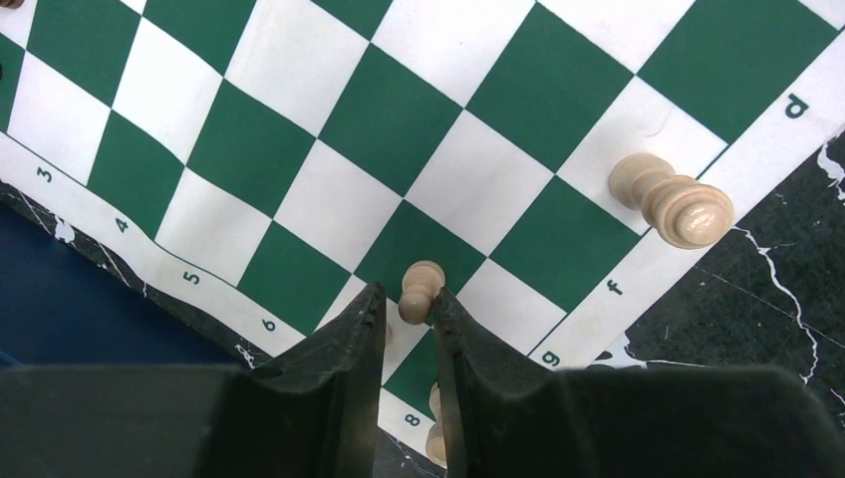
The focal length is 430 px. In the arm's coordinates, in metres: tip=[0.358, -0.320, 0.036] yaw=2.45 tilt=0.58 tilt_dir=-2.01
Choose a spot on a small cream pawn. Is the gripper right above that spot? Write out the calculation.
Small cream pawn: at (423, 279)
Going straight down, the gripper lands at: (407, 294)
Error right in the picture ≈ 0.005 m
Error up in the picture ≈ 0.004 m
Picture right, in the arm's axes = (cos(yaw), sin(yaw)) = (cos(2.45), sin(2.45)) = (-0.770, 0.638)
Picture up, in the arm's axes = (-sin(yaw), cos(yaw)) = (-0.638, -0.770)
Move = error right * picture right + error up * picture up = 0.005 * (-0.770, 0.638) + 0.004 * (-0.638, -0.770) = (-0.006, 0.000) m
Goal = tip + move = (0.358, -0.320) + (-0.006, 0.000) = (0.352, -0.320) m
Length of the move = sqrt((-0.006)^2 + 0.000^2) = 0.006 m
Lined up (within 0.02 m)? 0.006 < 0.02, so yes
